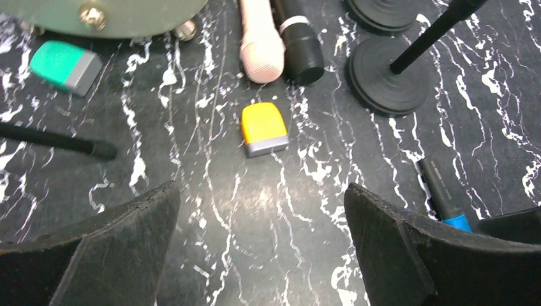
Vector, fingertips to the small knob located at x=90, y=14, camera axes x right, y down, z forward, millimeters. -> -156, -146, 98
